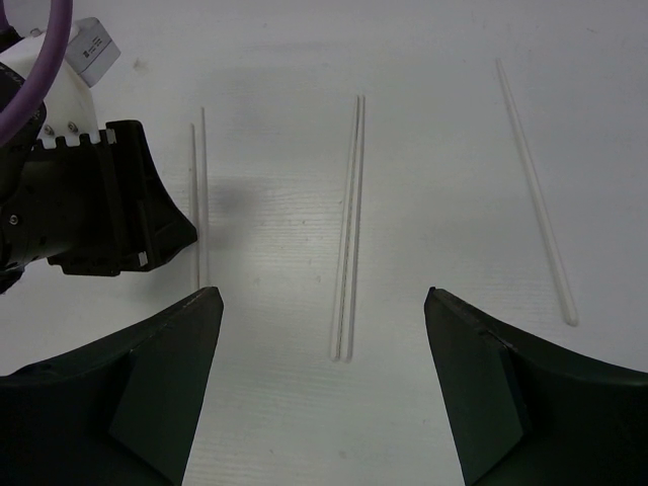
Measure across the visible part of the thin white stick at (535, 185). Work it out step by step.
Real size ≈ 22.7 cm
Edges: (502, 62), (573, 325)
Size in the image = √((573 − 502)² + (325 − 62)²) = 272 px
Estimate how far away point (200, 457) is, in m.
0.303
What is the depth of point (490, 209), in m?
0.315
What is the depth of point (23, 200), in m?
0.198
